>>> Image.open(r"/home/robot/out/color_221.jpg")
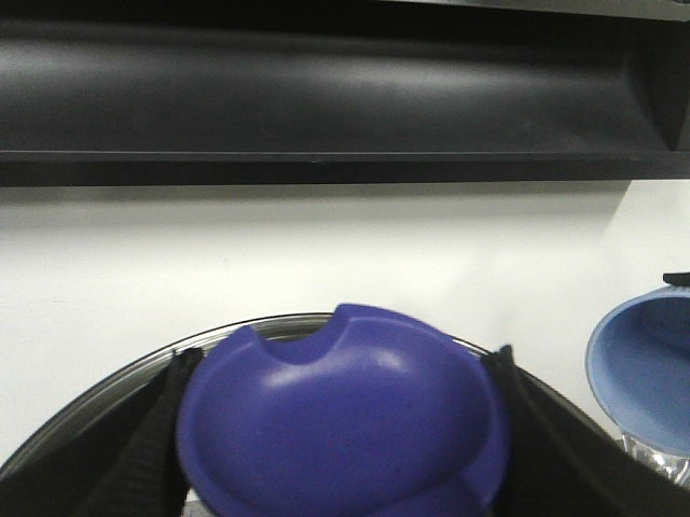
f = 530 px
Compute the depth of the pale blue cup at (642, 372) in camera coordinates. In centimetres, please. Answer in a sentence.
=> I'd estimate 29.0 cm.
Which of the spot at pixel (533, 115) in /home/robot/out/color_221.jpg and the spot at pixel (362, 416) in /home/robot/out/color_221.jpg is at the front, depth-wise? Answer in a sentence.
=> The spot at pixel (362, 416) in /home/robot/out/color_221.jpg is nearer the lens.
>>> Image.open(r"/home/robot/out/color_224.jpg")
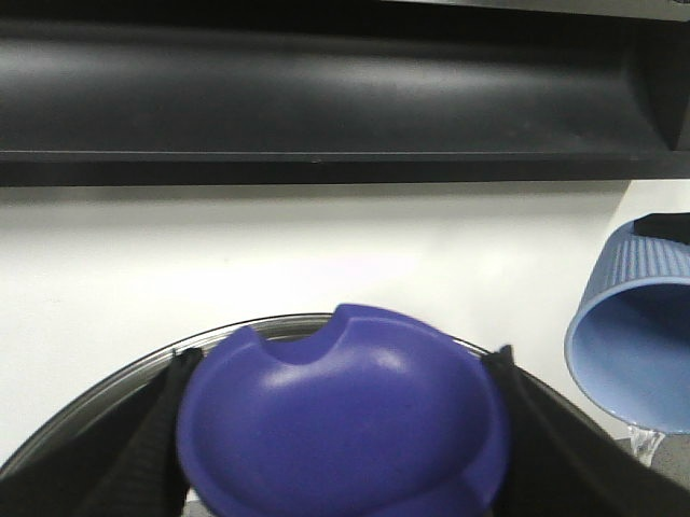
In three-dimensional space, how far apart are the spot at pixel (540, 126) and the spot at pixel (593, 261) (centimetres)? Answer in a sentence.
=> It's about 16.6 cm.
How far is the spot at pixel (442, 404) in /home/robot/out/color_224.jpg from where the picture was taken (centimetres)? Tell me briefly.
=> Roughly 8.5 cm.
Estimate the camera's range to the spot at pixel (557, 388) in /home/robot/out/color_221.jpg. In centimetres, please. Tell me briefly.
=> 54.5 cm.
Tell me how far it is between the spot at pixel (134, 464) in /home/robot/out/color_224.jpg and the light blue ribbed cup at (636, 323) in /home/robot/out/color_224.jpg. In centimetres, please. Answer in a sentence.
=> They're about 28.7 cm apart.
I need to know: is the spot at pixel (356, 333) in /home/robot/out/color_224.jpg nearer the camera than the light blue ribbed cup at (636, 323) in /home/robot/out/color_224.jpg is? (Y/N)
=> Y
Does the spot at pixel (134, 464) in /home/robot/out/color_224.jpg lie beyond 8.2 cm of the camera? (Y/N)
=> N
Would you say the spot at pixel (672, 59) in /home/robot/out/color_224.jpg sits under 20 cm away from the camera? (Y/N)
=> N
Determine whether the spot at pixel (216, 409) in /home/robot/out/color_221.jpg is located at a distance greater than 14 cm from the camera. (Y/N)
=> N
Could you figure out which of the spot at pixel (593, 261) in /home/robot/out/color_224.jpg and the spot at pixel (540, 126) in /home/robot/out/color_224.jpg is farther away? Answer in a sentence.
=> The spot at pixel (593, 261) in /home/robot/out/color_224.jpg is more distant.
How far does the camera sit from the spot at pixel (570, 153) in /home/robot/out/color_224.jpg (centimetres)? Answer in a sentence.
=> The camera is 41.3 cm from the spot at pixel (570, 153) in /home/robot/out/color_224.jpg.
